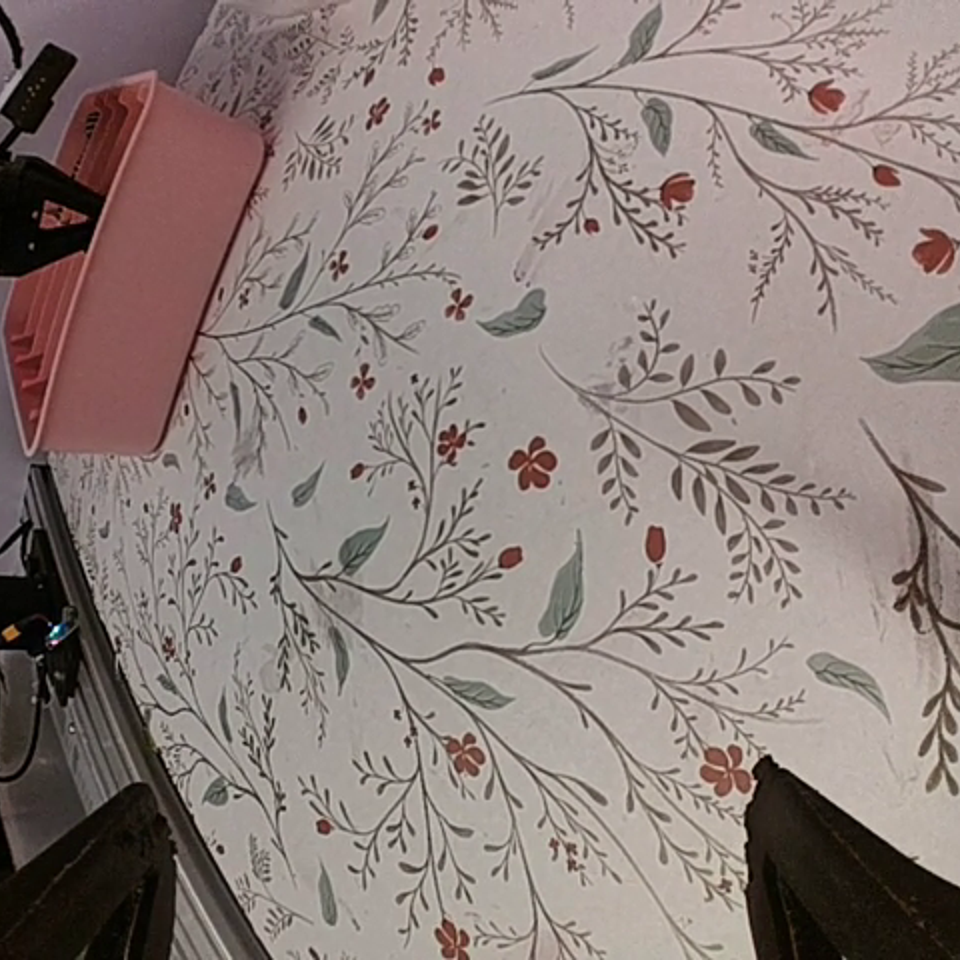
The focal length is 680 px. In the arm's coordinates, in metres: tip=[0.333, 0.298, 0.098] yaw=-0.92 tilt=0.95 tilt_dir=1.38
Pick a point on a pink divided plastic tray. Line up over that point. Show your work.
Pink divided plastic tray: at (101, 325)
Where the gripper would land: (700, 730)
Offset right in the image ~ -0.282 m
Offset up in the image ~ 0.189 m
Image right, in the arm's axes = (cos(yaw), sin(yaw)) = (cos(-0.92), sin(-0.92)) = (0.606, -0.796)
Image up, in the arm's axes = (-sin(yaw), cos(yaw)) = (0.796, 0.606)
Move = offset right * image right + offset up * image up = -0.282 * (0.606, -0.796) + 0.189 * (0.796, 0.606) = (-0.020, 0.339) m
New position = tip + move = (0.333, 0.298) + (-0.020, 0.339) = (0.313, 0.637) m
Distance to move = sqrt((-0.020)**2 + 0.339**2) = 0.340 m
Lined up to begin with (within 0.02 m)? 0.340 >= 0.02, so no
